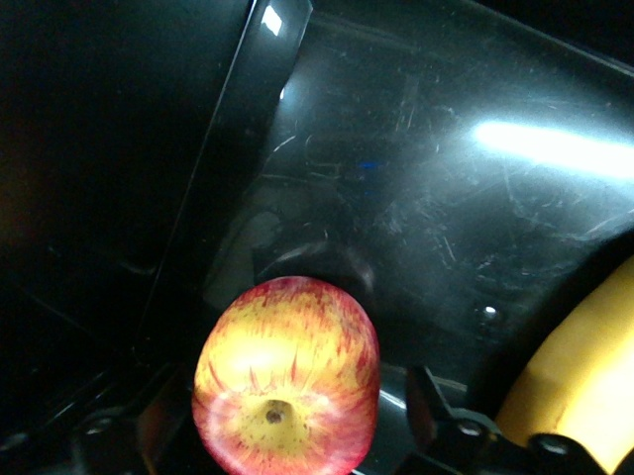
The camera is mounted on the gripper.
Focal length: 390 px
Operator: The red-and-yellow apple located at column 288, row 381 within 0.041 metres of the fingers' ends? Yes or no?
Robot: no
